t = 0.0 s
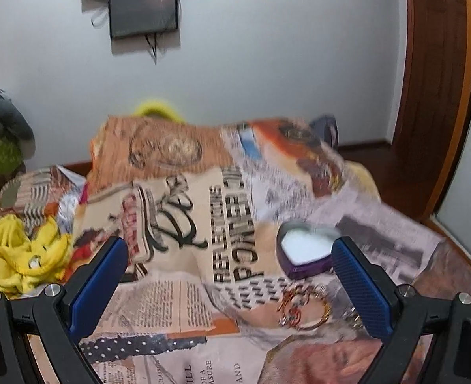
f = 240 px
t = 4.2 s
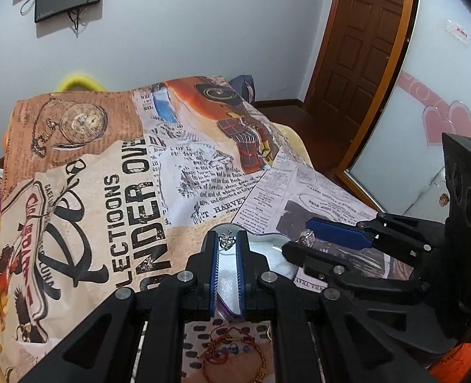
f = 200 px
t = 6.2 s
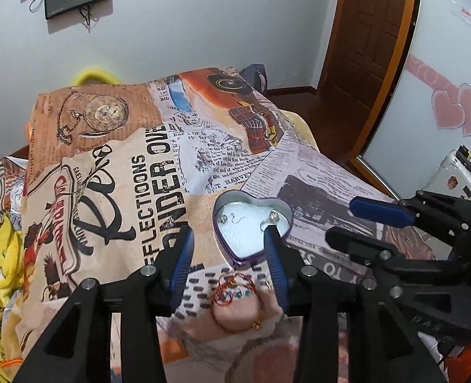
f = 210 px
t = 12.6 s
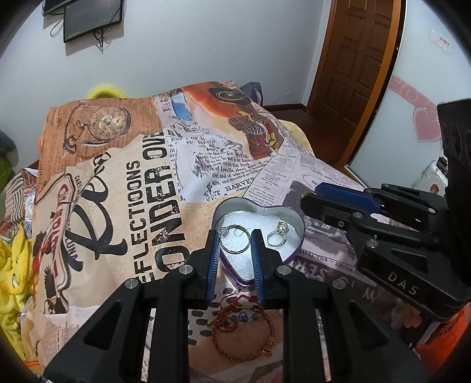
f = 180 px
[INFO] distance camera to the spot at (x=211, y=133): 36 centimeters
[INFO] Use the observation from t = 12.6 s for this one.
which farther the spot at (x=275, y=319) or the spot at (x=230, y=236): The spot at (x=230, y=236)
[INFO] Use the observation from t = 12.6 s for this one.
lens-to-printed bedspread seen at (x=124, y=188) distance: 23 centimeters
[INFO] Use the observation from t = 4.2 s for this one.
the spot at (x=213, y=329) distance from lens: 16 centimeters
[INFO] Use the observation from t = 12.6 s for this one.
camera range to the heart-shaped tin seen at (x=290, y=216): 20 centimeters
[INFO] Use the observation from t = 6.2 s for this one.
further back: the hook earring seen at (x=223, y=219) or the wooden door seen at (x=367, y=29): The wooden door
